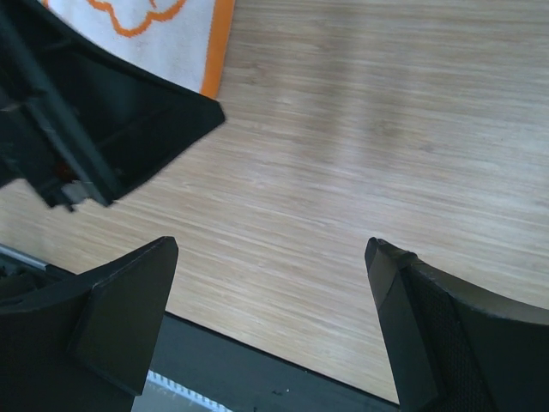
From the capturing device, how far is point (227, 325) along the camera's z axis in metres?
0.373

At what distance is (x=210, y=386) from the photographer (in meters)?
0.417

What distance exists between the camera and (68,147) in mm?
128

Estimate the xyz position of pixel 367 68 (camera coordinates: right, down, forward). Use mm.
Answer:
(64, -96, 234)

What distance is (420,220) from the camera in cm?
25.5

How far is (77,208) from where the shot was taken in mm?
402

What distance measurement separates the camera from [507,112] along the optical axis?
8.33 inches

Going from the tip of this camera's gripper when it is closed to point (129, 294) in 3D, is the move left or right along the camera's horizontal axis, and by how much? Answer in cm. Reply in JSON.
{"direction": "left", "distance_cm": 4.2}

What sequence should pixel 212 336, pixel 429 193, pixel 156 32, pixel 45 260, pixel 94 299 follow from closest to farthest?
1. pixel 94 299
2. pixel 429 193
3. pixel 156 32
4. pixel 212 336
5. pixel 45 260

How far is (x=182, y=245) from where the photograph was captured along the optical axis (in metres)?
0.358

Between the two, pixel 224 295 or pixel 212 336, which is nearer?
pixel 224 295

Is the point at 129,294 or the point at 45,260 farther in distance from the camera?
the point at 45,260

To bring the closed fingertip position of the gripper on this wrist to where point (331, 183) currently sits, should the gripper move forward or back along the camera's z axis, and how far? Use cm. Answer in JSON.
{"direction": "forward", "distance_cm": 12.3}

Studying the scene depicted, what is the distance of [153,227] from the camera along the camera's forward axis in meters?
0.365

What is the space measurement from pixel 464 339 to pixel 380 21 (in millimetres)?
213

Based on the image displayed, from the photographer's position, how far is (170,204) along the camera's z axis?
1.132ft

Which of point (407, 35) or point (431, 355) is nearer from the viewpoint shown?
point (431, 355)

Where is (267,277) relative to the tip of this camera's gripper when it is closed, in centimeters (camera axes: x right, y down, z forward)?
(-0.6, 5.2, 18.0)

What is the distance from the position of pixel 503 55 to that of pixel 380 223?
5.36 inches

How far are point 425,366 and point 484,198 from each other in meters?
0.182

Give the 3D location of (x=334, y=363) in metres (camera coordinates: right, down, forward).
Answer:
(0.059, 0.158, 0.334)

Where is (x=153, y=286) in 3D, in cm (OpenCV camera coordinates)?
(-4.5, 3.0, 12.3)

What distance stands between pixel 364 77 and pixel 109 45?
0.760ft

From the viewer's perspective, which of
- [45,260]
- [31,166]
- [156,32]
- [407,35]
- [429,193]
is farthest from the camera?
[45,260]

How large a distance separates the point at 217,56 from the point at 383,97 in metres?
0.136

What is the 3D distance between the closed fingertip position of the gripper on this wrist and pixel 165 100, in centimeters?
8.8

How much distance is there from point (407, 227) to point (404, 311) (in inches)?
6.50
